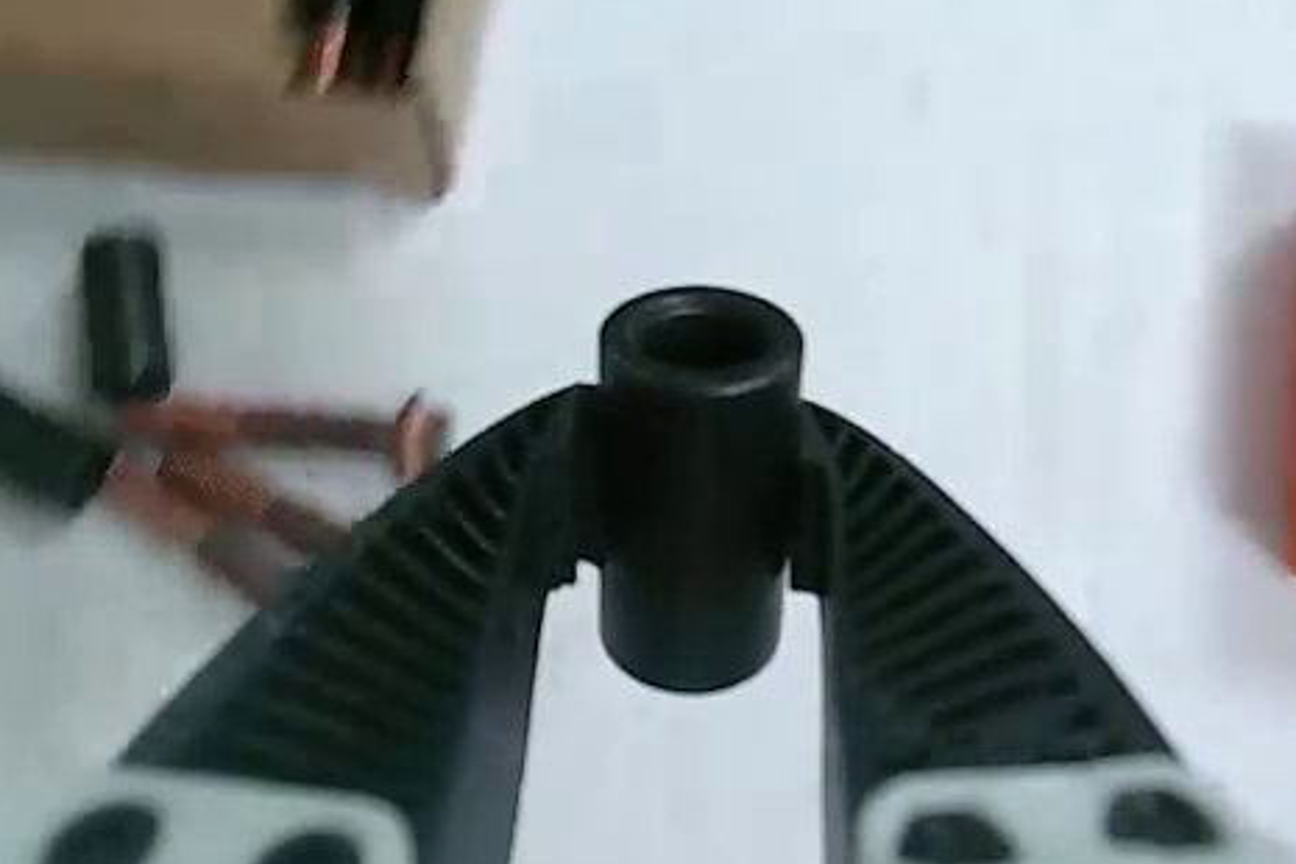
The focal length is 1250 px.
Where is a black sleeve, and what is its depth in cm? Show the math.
Pixel: (700, 564)
Endpoints: (696, 288), (696, 692)
Size in pixels = 692 - 288 = 404 px
Actual size ≈ 4.4 cm
Depth = focal length × actual size / size in pixels = 1250 × 4.4 / 404 = 13.6 cm
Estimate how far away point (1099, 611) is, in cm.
28.9
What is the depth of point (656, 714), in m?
0.27
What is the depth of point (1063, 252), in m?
0.32
